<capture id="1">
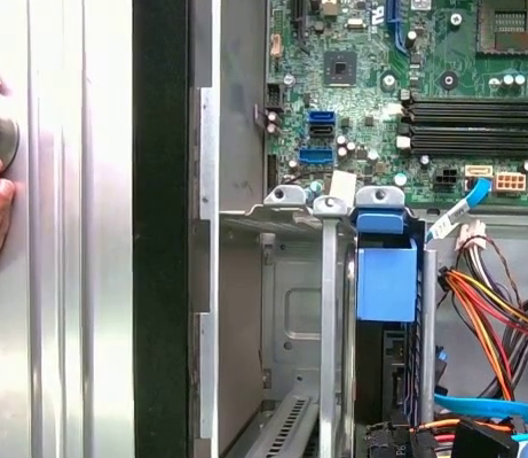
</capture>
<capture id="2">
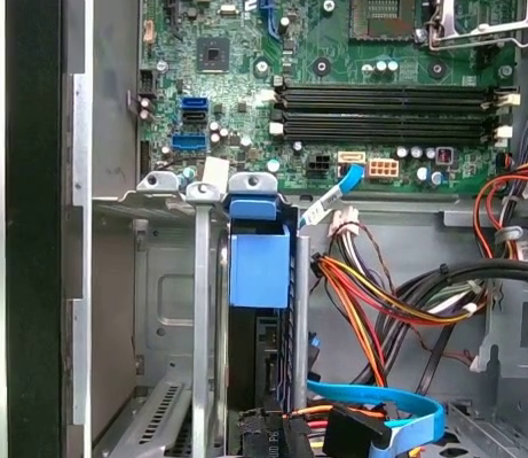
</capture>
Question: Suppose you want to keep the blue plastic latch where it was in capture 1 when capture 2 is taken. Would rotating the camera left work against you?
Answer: no

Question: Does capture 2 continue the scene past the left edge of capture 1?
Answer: no

